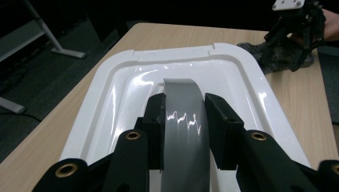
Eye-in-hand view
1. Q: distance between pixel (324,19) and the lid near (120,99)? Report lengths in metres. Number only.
0.426
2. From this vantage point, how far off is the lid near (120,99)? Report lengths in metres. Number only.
0.165
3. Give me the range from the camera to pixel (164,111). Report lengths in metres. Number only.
0.087
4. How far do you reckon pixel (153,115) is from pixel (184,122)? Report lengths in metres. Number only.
0.018
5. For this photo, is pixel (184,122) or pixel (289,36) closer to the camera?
pixel (184,122)
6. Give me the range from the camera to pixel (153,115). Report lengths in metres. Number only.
0.078
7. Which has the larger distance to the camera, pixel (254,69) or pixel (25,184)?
pixel (25,184)
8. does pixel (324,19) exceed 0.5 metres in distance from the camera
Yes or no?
no
